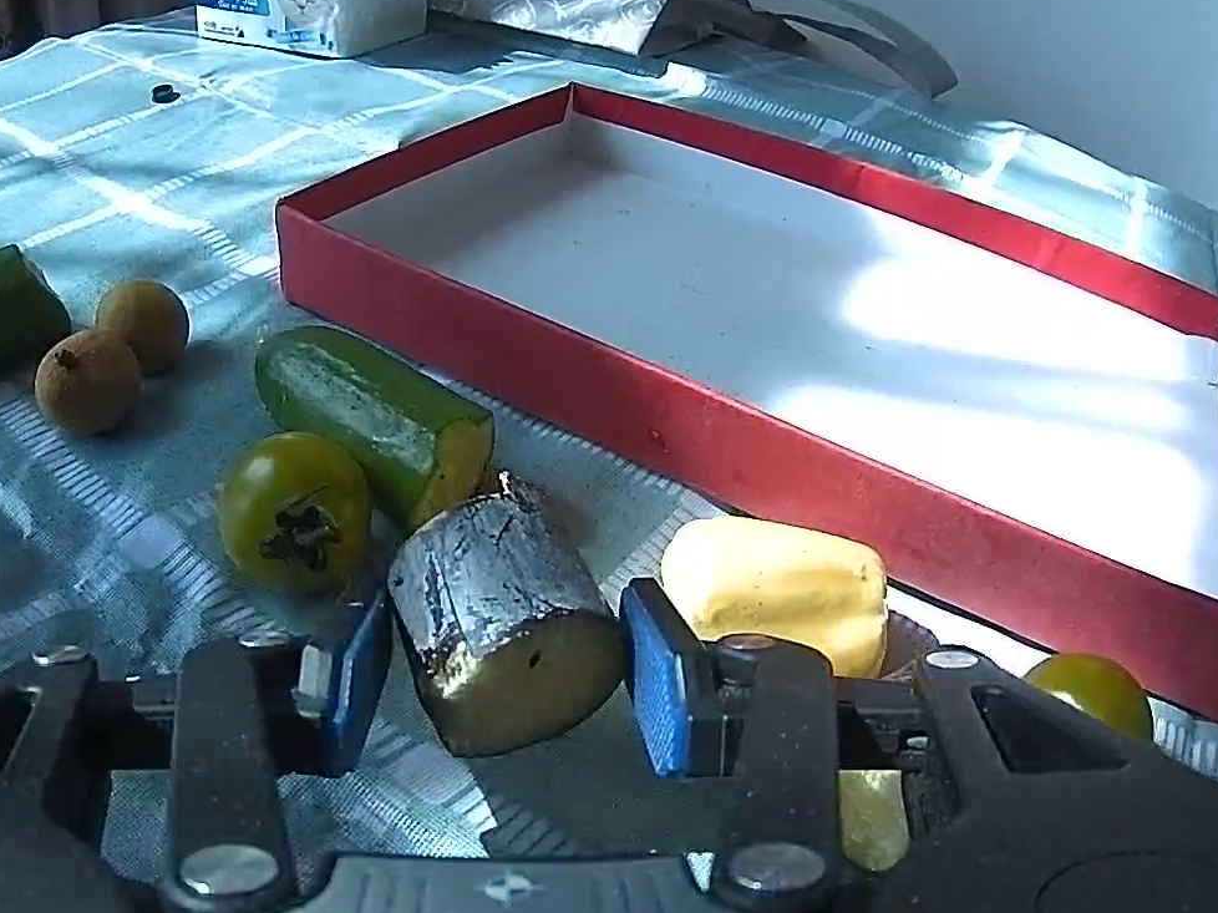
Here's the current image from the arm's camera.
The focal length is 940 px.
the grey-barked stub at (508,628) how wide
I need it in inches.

about 1.1 inches

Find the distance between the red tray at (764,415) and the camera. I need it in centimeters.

about 20.8 centimeters

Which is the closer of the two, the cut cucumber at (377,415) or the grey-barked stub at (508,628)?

the grey-barked stub

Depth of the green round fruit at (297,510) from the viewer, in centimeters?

about 18.3 centimeters

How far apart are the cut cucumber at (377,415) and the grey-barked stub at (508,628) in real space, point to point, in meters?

about 0.101 meters

